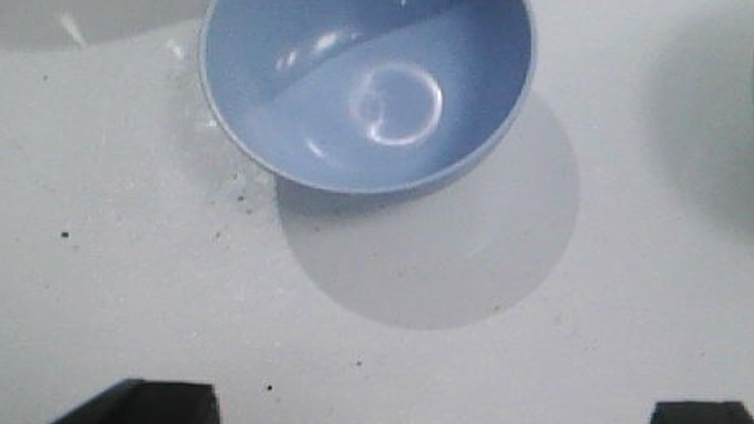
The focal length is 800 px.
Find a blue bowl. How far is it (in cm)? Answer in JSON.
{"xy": [367, 43], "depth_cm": 37.9}
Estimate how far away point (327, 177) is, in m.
0.359
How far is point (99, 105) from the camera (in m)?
0.378
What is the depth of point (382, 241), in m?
0.353
